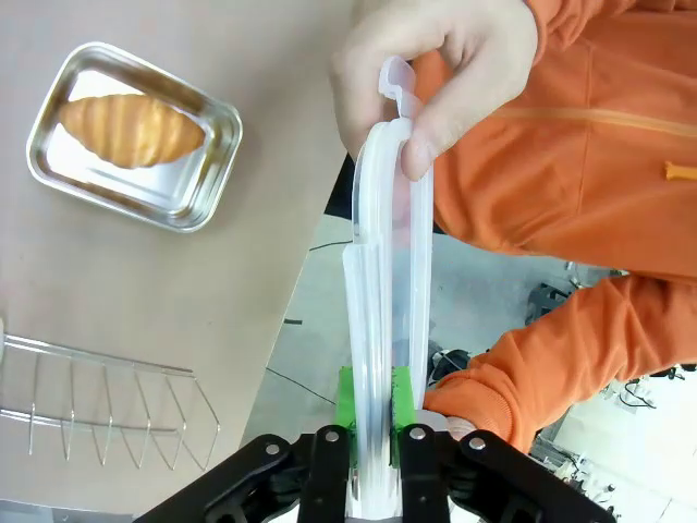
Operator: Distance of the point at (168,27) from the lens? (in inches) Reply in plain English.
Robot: The point at (168,27) appears at a camera distance of 12.2 inches.
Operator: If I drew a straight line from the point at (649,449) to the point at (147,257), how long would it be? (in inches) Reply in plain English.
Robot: A string stretched from the point at (649,449) to the point at (147,257) would measure 147.2 inches.
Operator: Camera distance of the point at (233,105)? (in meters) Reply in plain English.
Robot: Along the camera's viewing axis, the point at (233,105) is 0.368 meters out.
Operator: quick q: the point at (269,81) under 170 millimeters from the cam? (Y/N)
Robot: N
